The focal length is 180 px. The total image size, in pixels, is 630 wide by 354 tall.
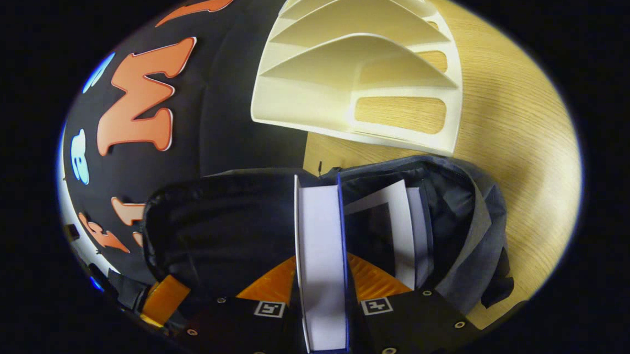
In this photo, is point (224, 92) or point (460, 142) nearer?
point (460, 142)

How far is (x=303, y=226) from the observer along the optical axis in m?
0.12

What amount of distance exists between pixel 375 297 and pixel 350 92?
339mm

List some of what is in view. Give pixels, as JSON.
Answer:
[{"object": "white-edged book", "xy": [403, 222]}]

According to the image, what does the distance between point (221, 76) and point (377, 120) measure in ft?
1.26

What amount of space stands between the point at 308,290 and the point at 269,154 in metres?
0.43

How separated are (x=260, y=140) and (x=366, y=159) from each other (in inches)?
11.80

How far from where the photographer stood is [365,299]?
6.7 centimetres

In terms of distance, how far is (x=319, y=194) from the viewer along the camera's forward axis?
131 millimetres

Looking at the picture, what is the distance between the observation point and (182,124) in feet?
1.08

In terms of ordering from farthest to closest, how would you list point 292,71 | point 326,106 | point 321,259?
point 326,106, point 292,71, point 321,259

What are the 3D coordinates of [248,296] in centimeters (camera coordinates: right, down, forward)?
(-3.7, 7.5, 7.1)

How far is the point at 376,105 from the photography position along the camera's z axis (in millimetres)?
243

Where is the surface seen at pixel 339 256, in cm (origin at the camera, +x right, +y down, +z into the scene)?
(1.7, 6.1, 10.8)

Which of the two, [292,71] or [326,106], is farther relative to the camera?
[326,106]

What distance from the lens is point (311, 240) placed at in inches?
4.50

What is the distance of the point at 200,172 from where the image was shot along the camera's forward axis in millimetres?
404

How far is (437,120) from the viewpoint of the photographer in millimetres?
152
